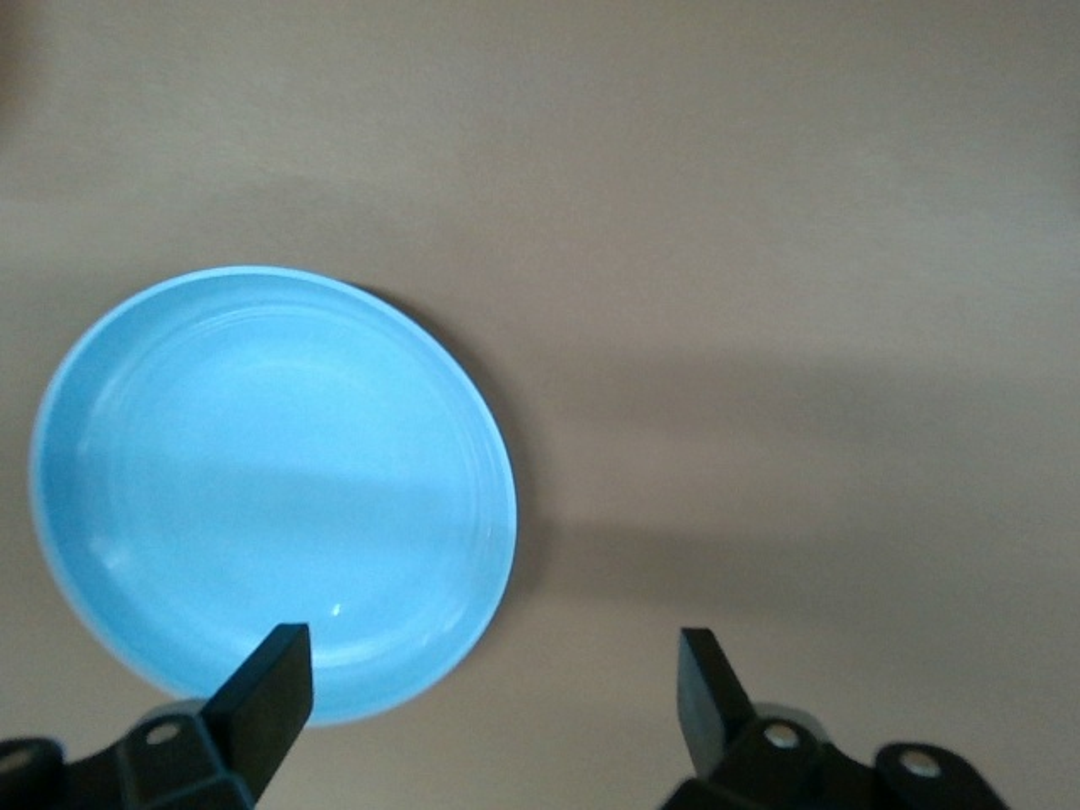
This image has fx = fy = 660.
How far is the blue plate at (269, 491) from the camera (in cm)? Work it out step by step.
True size ≈ 20.0 cm
Edge pixels: (33, 439), (516, 543)
Size in pixels = √((516 − 33)² + (543 − 439)²) = 494 px
Depth = focal length × true size ÷ size in pixels = 660 × 20.0 ÷ 494 = 26.7 cm
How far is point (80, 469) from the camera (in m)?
0.273
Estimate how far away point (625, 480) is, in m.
0.284
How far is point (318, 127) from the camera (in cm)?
25.5
